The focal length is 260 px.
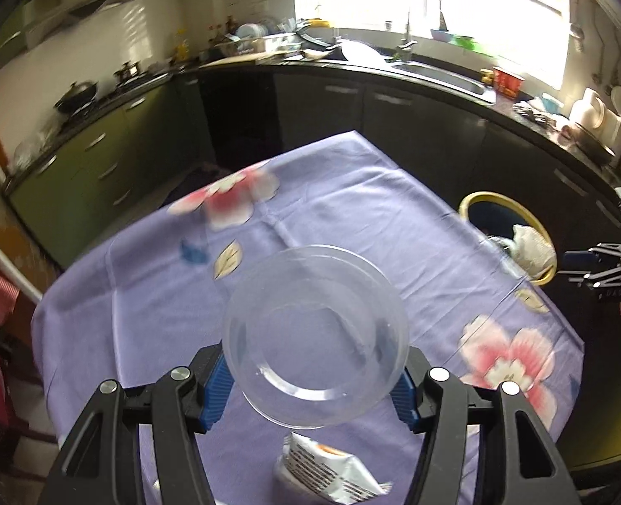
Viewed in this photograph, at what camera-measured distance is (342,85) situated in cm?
74.2

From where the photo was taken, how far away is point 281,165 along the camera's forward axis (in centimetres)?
38.3

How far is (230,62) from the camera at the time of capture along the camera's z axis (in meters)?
0.906

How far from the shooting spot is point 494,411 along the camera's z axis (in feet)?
0.180

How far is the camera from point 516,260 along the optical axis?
0.358 meters

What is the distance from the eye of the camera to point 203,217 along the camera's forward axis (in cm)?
33.3

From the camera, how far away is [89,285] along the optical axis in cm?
25.9

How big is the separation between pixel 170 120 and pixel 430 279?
1.764 m

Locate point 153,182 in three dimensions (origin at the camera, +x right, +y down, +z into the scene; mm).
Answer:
(-1079, -488, 1492)

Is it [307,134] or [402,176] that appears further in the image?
[307,134]

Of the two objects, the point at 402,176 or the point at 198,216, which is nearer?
the point at 198,216

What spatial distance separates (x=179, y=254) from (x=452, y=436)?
334mm

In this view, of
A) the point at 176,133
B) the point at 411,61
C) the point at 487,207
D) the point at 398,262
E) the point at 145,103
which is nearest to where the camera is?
the point at 398,262

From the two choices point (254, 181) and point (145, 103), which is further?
point (145, 103)

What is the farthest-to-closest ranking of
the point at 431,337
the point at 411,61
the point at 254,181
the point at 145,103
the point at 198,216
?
the point at 145,103
the point at 411,61
the point at 254,181
the point at 198,216
the point at 431,337

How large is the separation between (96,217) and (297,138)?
53.27 inches

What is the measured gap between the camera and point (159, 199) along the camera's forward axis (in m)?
1.601

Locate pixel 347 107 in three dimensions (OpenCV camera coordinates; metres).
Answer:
(0.130, -0.509, 0.800)

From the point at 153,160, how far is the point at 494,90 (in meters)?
1.926

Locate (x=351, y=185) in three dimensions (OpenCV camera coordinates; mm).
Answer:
(62, -102, 378)

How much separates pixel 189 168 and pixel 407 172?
1.537 meters

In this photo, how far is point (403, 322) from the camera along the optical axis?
0.080 metres

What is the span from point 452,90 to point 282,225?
26.59 inches
